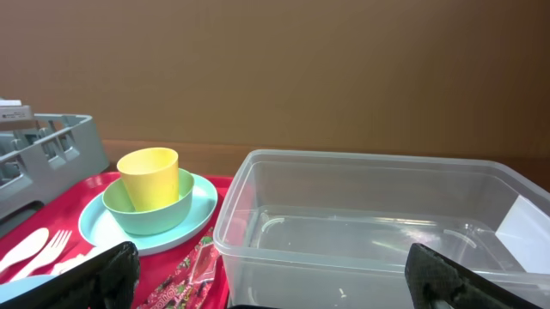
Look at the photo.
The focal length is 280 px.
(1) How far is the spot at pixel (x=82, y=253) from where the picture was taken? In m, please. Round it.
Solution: Somewhere near 0.33 m.
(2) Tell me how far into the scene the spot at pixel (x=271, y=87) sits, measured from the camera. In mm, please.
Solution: The spot at pixel (x=271, y=87) sits about 570 mm away.
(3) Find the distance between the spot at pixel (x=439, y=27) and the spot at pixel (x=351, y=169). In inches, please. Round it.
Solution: It comes to 13 in.
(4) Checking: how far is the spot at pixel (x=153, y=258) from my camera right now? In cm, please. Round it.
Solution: Roughly 32 cm from the viewpoint.
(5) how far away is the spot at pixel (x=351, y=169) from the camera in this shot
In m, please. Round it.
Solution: The depth is 0.36 m.
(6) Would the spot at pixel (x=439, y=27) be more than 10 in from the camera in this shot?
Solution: yep
